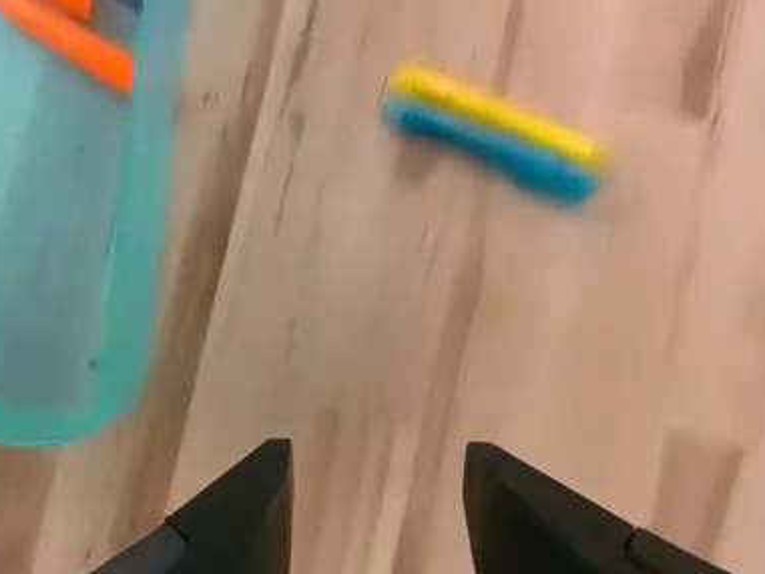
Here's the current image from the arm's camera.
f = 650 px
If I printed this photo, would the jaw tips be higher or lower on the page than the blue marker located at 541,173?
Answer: Lower.
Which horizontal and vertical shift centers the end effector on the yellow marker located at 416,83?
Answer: 2 centimeters right, 7 centimeters up.
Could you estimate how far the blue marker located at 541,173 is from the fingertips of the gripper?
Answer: 18 centimeters.
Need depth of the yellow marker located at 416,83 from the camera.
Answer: 25 centimeters.
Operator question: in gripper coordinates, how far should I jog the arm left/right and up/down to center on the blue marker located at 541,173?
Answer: 7 centimeters right, 4 centimeters up.
